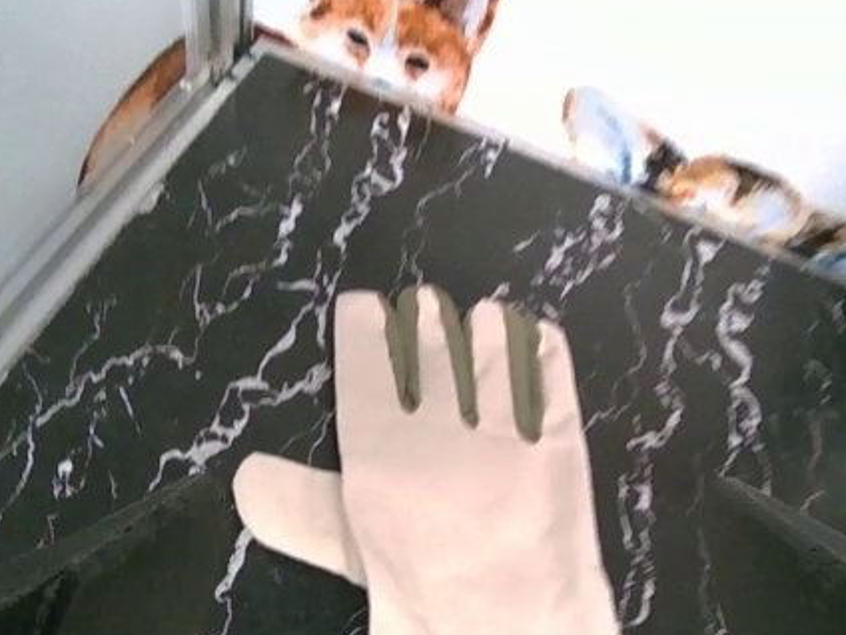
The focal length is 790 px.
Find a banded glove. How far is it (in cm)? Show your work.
Location: (455, 510)
Opposite edges: (290, 555), (590, 497)
Span in pixels = sqrt((590 - 290)**2 + (555 - 497)**2) = 306 px
True span ~ 15.6 cm
Distance = focal length * true span / span in pixels = 790 * 15.6 / 306 = 40.3 cm
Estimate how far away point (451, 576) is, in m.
0.38
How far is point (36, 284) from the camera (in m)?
0.44
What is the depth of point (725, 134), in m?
0.56
